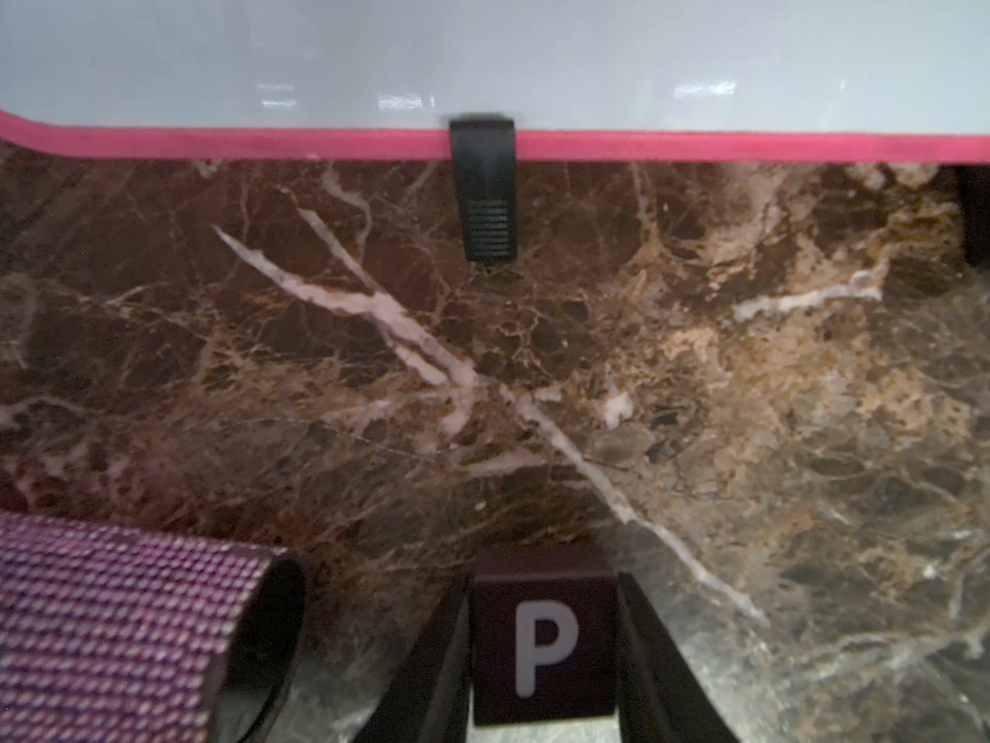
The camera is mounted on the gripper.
**Report the horizontal and vertical correction that brings the gripper in line with the block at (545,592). Answer in a sentence.**
In its own frame, the gripper should go toward the block by 0.1 cm to the right and 1.4 cm up.

**Relative to my fingertips, how far to the side is the glittery purple tube? Answer in a sentence.**
The left/right gap between the gripper fingers and the glittery purple tube measures 6.9 cm to the left.

